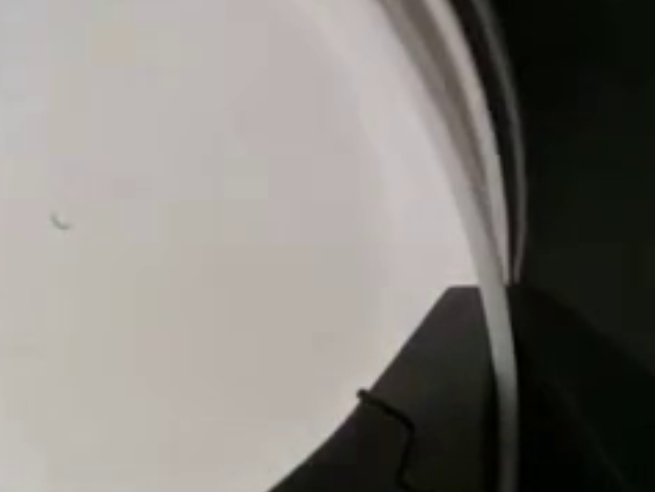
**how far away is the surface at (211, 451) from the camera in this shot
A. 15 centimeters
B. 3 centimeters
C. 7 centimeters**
A. 15 centimeters

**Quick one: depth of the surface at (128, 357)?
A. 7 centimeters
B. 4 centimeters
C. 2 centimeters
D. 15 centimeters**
D. 15 centimeters

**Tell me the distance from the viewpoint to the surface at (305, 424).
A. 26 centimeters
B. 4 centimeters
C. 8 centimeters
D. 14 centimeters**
D. 14 centimeters

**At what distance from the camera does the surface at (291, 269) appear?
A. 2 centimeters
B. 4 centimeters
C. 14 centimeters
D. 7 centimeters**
C. 14 centimeters

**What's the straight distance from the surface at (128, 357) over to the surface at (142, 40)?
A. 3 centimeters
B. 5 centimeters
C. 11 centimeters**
B. 5 centimeters

